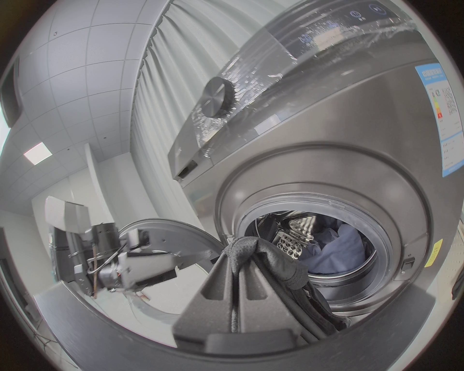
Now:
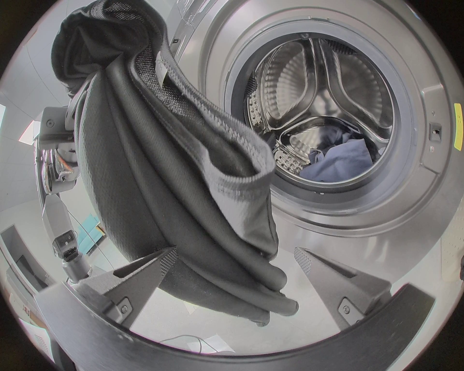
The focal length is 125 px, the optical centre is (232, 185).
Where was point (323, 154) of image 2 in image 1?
[320, 248]
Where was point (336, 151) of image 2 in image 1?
[331, 246]
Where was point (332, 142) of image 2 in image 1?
[328, 224]
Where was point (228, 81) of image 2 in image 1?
[244, 219]
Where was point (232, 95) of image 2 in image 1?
[247, 228]
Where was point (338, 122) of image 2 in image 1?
hidden
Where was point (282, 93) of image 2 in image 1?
hidden
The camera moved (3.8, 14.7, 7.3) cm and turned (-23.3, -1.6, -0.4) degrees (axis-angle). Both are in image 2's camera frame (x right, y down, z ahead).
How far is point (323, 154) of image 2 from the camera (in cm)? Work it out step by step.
Same point in image 1: (320, 248)
Lens distortion: too large to triangulate
Depth by eye: about 29.7 cm
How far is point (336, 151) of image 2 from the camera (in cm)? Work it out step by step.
Same point in image 1: (331, 246)
Lens distortion: too large to triangulate
Depth by eye: about 26.0 cm
